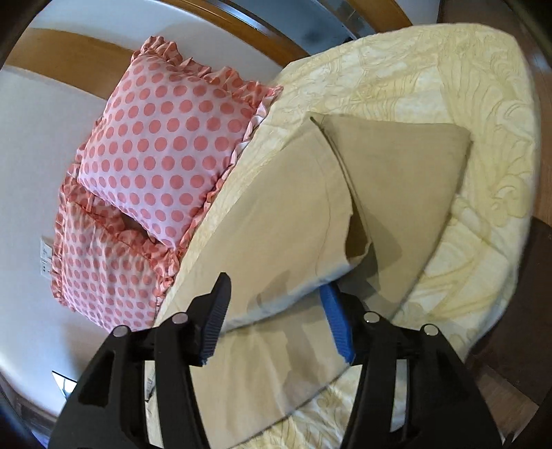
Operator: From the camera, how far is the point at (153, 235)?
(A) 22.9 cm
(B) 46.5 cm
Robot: B
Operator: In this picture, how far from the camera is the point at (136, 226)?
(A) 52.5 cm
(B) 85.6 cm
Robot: A
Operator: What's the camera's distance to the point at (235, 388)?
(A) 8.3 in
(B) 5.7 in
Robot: B
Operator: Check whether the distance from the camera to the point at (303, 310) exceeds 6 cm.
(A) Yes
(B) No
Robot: A
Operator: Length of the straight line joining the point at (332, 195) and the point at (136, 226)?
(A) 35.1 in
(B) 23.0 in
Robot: B
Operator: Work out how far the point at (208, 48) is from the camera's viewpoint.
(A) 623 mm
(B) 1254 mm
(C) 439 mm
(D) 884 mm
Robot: C
